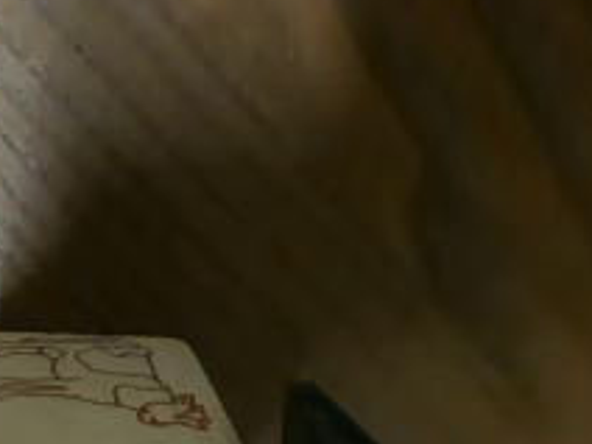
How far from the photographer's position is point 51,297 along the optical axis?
0.112 m

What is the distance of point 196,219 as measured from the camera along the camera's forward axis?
0.378ft

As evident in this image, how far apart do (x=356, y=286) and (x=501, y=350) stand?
0.023 meters

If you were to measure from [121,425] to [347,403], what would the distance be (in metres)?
0.049

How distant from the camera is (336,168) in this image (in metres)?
0.120

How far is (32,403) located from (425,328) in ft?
0.197

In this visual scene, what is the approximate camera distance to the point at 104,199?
0.111 meters

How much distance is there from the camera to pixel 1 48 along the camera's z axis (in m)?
0.102

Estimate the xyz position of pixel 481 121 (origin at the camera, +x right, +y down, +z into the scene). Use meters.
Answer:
(0.023, -0.013, 0.124)

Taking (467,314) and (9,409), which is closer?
(9,409)

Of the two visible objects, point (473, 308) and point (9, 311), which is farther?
point (473, 308)

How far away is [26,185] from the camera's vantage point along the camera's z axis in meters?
0.107

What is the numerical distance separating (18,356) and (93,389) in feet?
0.038

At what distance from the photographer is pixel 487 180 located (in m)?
0.127

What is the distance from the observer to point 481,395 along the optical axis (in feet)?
0.441

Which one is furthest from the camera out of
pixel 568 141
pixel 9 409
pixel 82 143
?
pixel 568 141

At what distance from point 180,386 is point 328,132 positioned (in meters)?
0.039

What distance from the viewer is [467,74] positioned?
4.80 inches

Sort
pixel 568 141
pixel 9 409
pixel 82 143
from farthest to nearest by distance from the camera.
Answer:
pixel 568 141 → pixel 82 143 → pixel 9 409

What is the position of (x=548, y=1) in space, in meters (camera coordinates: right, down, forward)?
(0.031, -0.028, 0.123)

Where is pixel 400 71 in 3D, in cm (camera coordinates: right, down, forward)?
(1.3, -1.9, 11.9)

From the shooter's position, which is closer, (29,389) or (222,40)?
(29,389)
